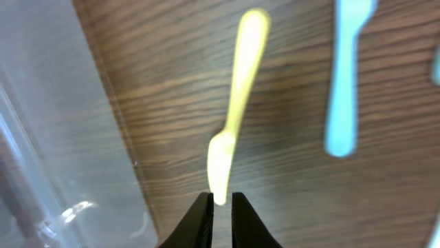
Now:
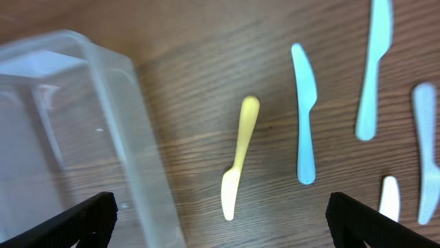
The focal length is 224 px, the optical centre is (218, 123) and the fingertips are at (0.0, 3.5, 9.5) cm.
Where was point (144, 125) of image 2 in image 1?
[87, 65]
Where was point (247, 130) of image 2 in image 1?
[246, 70]
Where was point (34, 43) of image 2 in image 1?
out of view
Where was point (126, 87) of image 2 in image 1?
out of view
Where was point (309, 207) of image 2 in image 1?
[336, 189]
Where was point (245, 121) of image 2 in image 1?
[245, 54]
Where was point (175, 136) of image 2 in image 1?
[136, 82]
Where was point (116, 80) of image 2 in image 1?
out of view
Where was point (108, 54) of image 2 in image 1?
out of view
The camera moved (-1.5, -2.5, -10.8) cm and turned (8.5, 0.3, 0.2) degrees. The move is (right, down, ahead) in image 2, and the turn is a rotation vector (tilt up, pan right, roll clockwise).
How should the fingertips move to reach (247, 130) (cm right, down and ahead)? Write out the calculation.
In image 1: (246, 70)
Lens distortion: small
Corrected for the turn = (246, 70) rotated by (-8.5, -0.3, -0.2) degrees = (244, 104)
Shift in y = 104 - 130 = -26 px
Pixels from centre = 104 - 123 = -19 px
Depth = (focal length × move down - pixels from centre × move ahead) / shift = (224 × (-2.5) - (-19) × (-10.8)) / (-26) = (-560 - 205.2) / (-26) = -765.2 / (-26) = 29.4 cm
Right of the camera = (x - centre x) × depth / focal length = (247 - 218) × 29.4 / 224 = 3.8 cm
Down from the camera = (y - centre y) × depth / focal length = (130 - 123) × 29.4 / 224 = 0.9 cm
From the fingertips = (right, down, depth) - fingertips = (3.8, 0.9, 29.4) - (0.0, 3.5, 9.5) = (3.8, -2.6, 19.9) cm
If I closed now, would that point be between the fingertips? no
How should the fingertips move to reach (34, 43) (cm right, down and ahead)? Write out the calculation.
In image 1: out of view, so can't triangulate
Depth ≈ 21.5 cm
Right of the camera ≈ -17.9 cm
Down from the camera ≈ -7.7 cm
From the fingertips = (right, down, depth) - fingertips = (-17.9, -7.7, 21.5) - (0.0, 3.5, 9.5) = (-17.9, -11.2, 12.0) cm
If I closed now, would that point be between the fingertips? no
